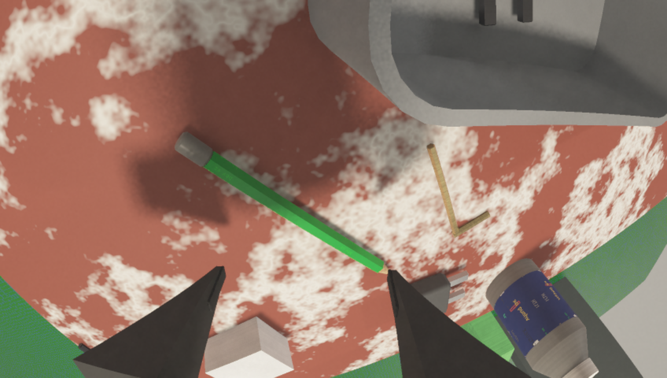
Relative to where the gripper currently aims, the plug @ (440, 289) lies 8.3 cm to the right and 5.9 cm down.
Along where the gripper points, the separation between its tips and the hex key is 5.0 cm.
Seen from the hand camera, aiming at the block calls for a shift down.
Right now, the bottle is 18.7 cm from the gripper tips.
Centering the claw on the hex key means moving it 7.5 cm to the right and 1.0 cm up.
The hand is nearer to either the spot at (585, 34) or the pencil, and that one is the pencil.
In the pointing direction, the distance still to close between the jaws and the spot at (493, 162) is 5.8 cm.
